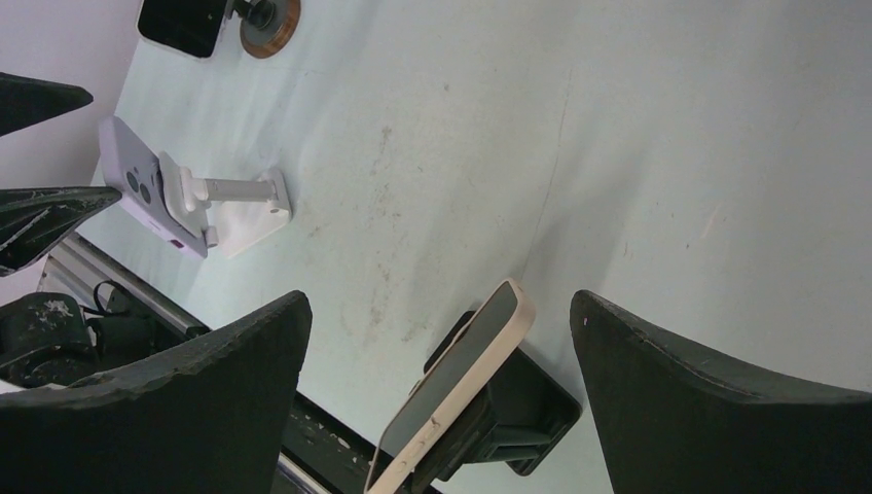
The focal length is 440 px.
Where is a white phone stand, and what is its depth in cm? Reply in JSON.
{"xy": [252, 211], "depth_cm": 47.6}
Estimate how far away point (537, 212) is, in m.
0.349
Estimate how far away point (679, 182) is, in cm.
30.6
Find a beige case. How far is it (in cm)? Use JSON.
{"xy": [516, 328], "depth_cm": 23.1}
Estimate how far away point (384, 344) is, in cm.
39.7
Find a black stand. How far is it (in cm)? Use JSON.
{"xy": [521, 414], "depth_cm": 30.8}
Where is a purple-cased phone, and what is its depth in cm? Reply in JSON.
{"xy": [129, 160], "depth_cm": 33.0}
